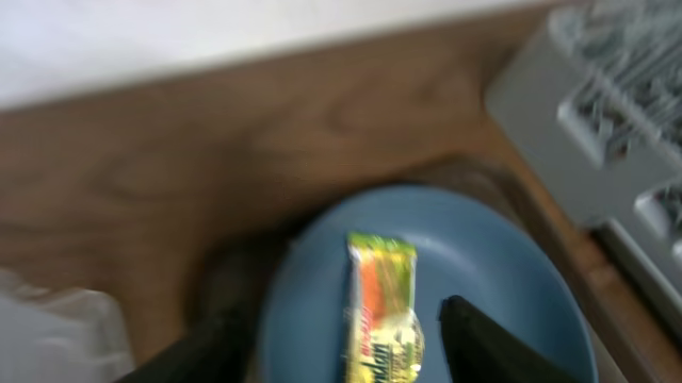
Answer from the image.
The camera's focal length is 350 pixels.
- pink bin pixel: can't see any pink bin
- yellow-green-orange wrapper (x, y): column 379, row 309
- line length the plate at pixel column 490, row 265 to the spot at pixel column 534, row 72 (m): 0.183
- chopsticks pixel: no chopsticks visible
